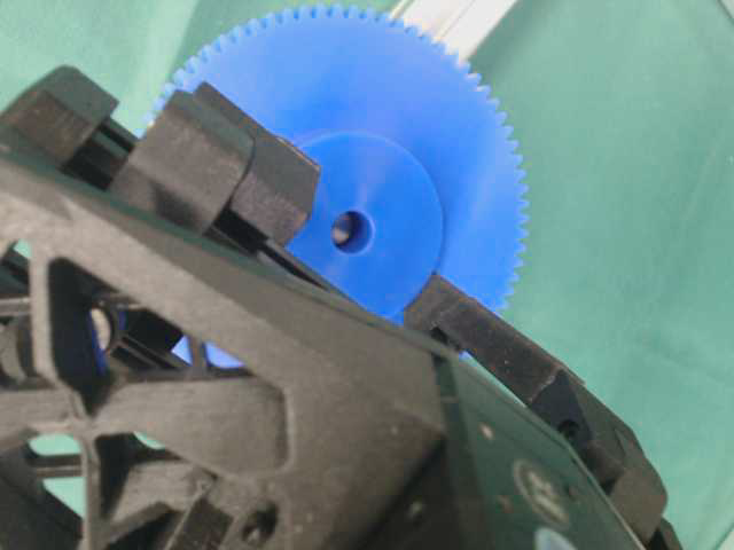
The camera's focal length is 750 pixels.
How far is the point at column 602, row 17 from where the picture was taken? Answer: ~10.2 in
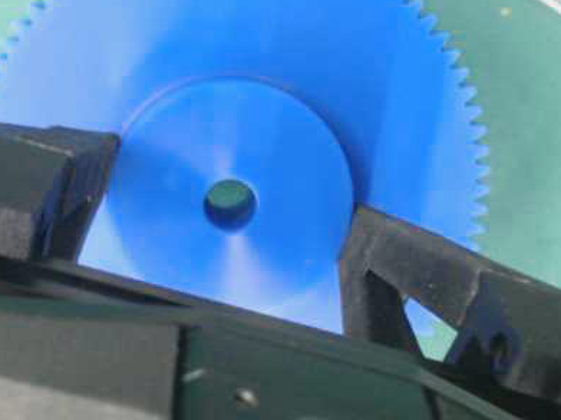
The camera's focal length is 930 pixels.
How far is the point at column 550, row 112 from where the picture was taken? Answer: ~9.6 in
